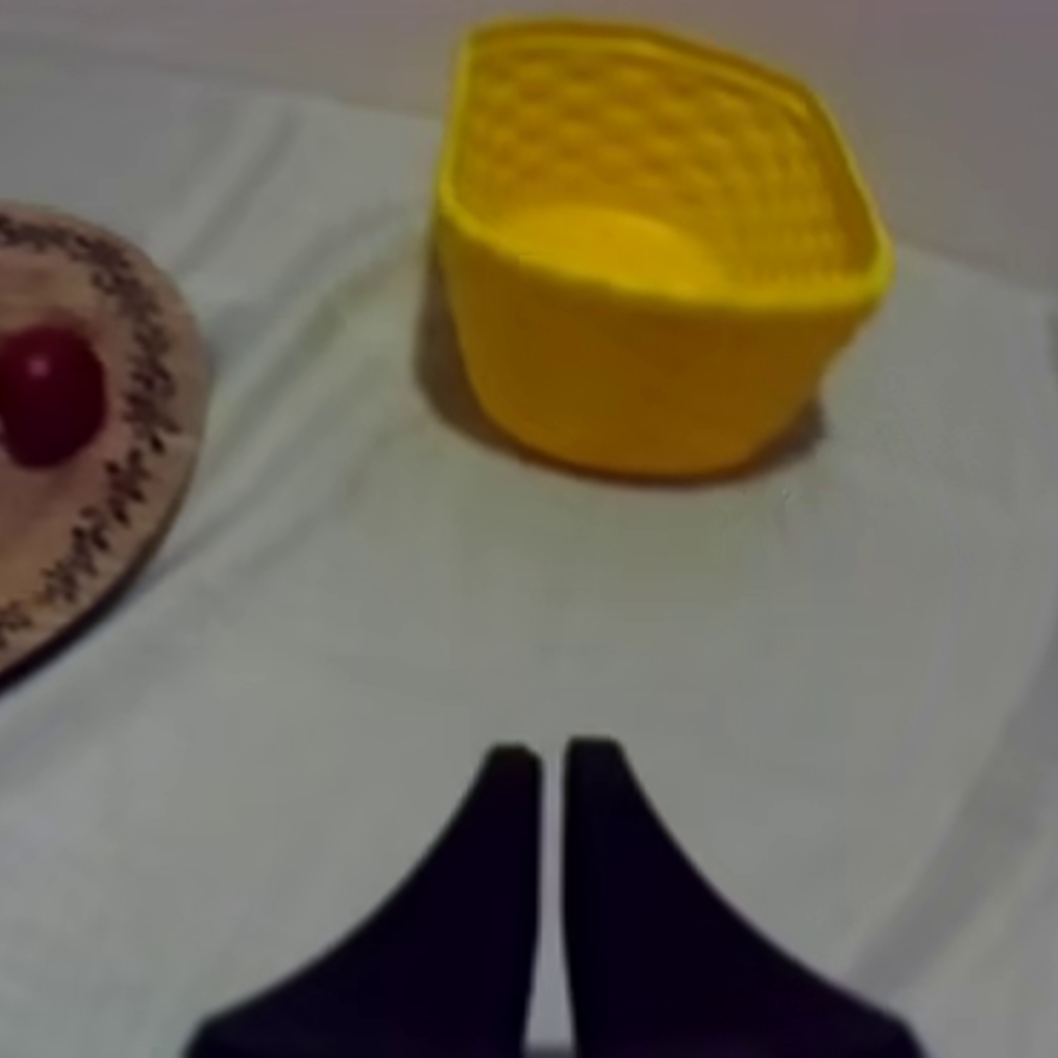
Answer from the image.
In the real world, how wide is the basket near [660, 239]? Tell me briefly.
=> For the basket near [660, 239], the width is 16.0 centimetres.
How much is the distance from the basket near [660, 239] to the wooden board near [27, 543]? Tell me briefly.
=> The 3D distance between the basket near [660, 239] and the wooden board near [27, 543] comes to 35.3 centimetres.
